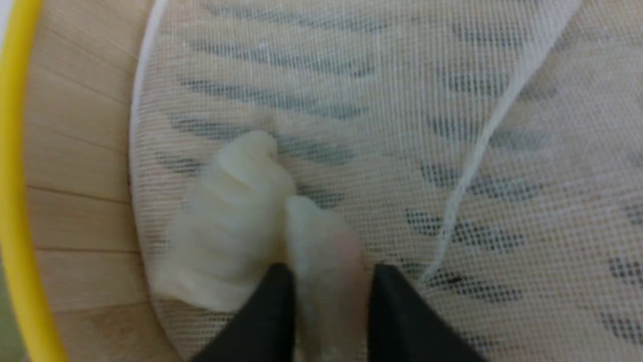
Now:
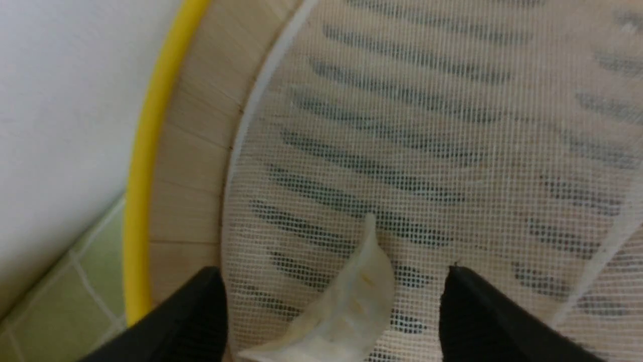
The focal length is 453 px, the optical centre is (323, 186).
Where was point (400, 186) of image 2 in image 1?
[295, 112]
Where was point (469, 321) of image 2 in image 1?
on the gripper
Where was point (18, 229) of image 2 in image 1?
out of view
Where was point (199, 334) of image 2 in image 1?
on the gripper
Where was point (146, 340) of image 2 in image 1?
on the gripper
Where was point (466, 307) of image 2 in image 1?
on the gripper
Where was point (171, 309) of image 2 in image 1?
on the gripper
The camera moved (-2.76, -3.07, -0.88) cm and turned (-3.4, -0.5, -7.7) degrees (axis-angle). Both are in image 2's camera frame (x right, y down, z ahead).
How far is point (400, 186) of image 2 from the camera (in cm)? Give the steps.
In image 1: (295, 112)
Lens distortion: small
Without the rotation = (295, 112) rotated by (3.4, 0.5, 7.7) degrees = (311, 81)
Disparity in y = 81 - 186 = -105 px
Pixels from centre = 81 - 186 = -105 px
Depth = (focal length × move down - pixels from centre × move ahead) / disparity = (453 × (-3.07) - (-105) × (-0.88)) / (-105) = (-1390.71 - 92.4) / (-105) = -1483.11 / (-105) = 14.1 cm
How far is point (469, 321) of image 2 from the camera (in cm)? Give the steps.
In image 1: it moves with the camera, so can't triangulate
Estimated depth ≈ 9.8 cm
